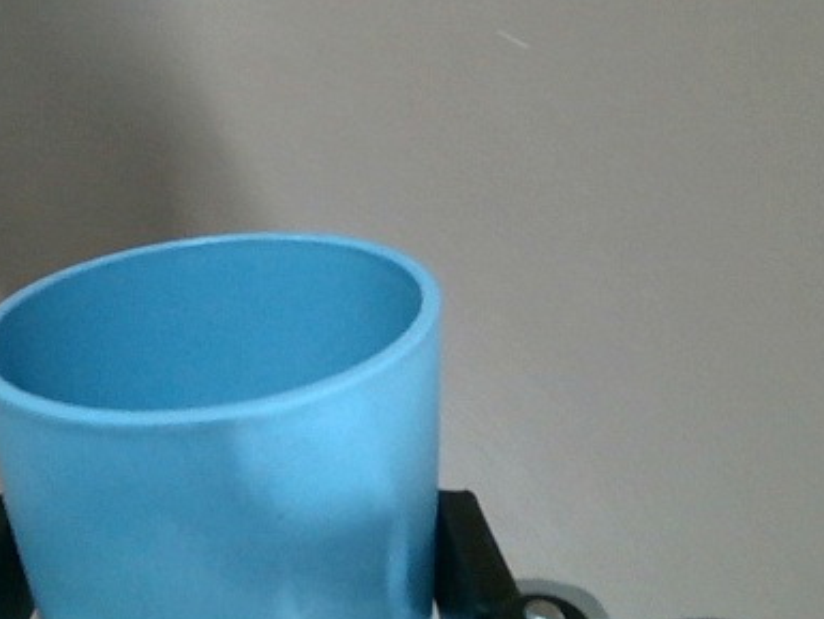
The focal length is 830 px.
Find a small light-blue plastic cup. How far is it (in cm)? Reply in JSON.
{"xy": [202, 536], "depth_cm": 11.3}
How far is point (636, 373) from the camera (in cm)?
29.5
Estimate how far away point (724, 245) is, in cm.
29.6
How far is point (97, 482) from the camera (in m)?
0.11
